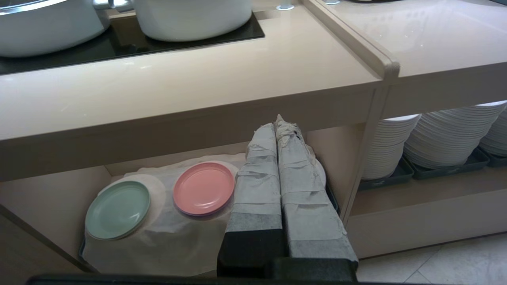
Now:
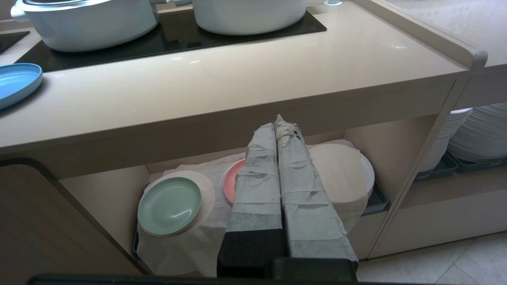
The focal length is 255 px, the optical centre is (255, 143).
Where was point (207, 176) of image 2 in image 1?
[161, 180]
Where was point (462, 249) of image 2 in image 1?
[427, 255]
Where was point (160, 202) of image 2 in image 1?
[111, 206]
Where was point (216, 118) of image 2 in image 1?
[124, 127]
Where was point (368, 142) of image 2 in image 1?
[322, 148]
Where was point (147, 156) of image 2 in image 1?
[64, 163]
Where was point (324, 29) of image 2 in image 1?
[262, 35]
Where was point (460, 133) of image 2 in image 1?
[416, 139]
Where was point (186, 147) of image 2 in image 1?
[100, 154]
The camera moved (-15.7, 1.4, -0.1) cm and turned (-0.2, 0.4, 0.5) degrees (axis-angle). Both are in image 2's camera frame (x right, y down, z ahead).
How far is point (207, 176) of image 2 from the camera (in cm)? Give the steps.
In image 1: (161, 180)
Lens distortion: small
Corrected for the turn = (161, 180) rotated by (0.2, -0.4, -0.5) degrees = (159, 180)
Shift in x = 159 - 207 = -48 px
Pixels from centre = 159 - 255 = -96 px
Depth = (focal length × move right - pixels from centre × move ahead) / shift = (255 × (-15.7) - (-96) × (-0.1)) / (-48) = (-4003.5 - 9.6) / (-48) = -4013.1 / (-48) = 83.6 cm
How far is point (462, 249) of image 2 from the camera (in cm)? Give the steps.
In image 1: (427, 255)
Lens distortion: small
Corrected for the turn = (427, 255) rotated by (0.2, -0.4, -0.5) degrees = (425, 252)
Shift in x = 425 - 462 = -37 px
Pixels from centre = 425 - 255 = 170 px
Depth = (focal length × move right - pixels from centre × move ahead) / shift = (255 × (-15.7) - 170 × (-0.1)) / (-37) = (-4003.5 - (-17)) / (-37) = -3986.5 / (-37) = 107.7 cm
